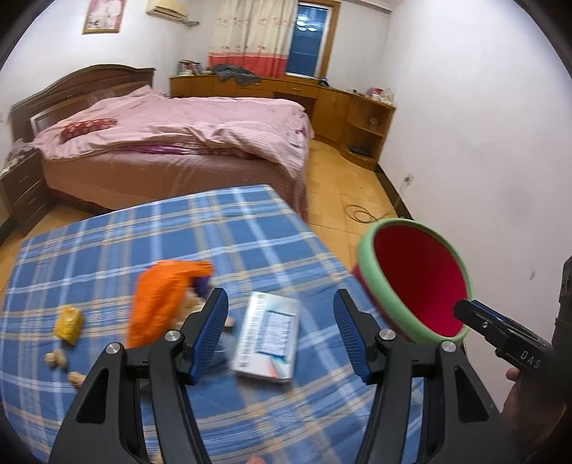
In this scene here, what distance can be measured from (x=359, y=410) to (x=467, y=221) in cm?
111.2

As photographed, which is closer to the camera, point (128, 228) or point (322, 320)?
point (322, 320)

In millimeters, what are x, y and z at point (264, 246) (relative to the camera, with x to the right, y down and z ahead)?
(-27, 14, 308)

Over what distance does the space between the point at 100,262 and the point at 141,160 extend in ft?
2.486

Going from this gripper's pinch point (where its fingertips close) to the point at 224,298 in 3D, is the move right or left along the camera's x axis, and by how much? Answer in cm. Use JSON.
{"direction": "left", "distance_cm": 3.1}

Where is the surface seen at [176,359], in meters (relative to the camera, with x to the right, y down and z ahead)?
(-0.039, 0.045, 0.064)

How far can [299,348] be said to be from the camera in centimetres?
20.0

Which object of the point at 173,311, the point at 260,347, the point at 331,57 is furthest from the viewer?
the point at 331,57

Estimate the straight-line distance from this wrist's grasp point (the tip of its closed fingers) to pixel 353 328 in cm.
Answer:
5.5

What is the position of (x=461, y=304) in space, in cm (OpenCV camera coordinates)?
(15.5, 6.0, 13.8)

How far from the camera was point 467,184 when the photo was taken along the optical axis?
0.829m

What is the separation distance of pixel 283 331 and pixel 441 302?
13.93 inches

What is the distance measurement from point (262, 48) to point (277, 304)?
140.20 inches

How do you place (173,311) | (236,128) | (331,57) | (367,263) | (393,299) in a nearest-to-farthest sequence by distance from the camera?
(173,311), (393,299), (367,263), (236,128), (331,57)

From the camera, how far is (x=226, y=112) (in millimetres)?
1253

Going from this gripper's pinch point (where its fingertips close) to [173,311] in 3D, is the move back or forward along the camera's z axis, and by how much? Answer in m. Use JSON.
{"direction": "forward", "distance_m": 0.024}

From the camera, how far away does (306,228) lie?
13.98 inches

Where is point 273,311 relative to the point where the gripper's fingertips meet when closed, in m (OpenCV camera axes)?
(-0.009, 0.040, 0.079)

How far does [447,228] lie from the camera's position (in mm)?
982

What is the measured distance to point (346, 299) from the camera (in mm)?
104

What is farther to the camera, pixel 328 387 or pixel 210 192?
pixel 210 192

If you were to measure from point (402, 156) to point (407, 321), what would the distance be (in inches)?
74.60

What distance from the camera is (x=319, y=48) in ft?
7.874

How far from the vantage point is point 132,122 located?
1.049 meters

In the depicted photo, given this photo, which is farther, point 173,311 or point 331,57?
point 331,57

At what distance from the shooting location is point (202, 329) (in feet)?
0.260

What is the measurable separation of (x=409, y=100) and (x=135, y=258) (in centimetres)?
225.3
